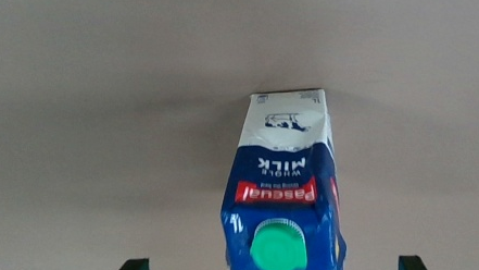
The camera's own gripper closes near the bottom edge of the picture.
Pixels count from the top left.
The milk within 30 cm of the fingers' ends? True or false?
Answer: true
